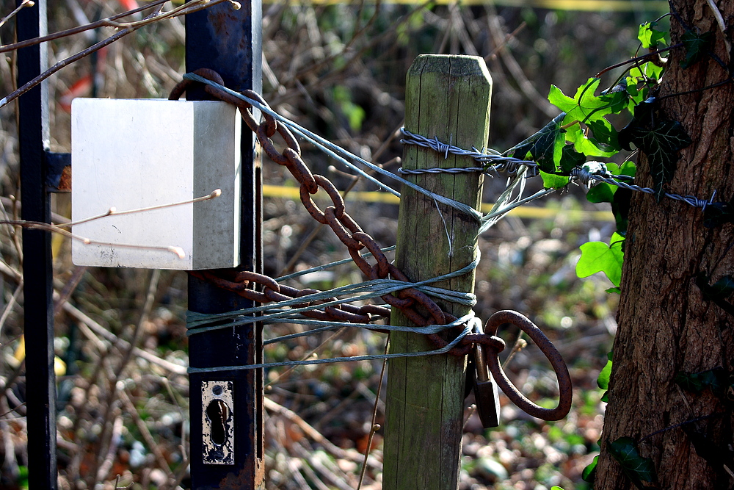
In this image, the depth of the twisted wire @ (532, 165) is roughly 28.6 inches.
From the viewpoint of this photo, the rusty chain is 29.0 inches away.
The rusty metal ring @ (546, 351) appears at a camera distance of 27.8 inches.
Taking depth into account, the white metal box @ (156, 178) and the twisted wire @ (532, 165) are 12.6 inches apart.
The image puts the white metal box at a depth of 29.1 inches.
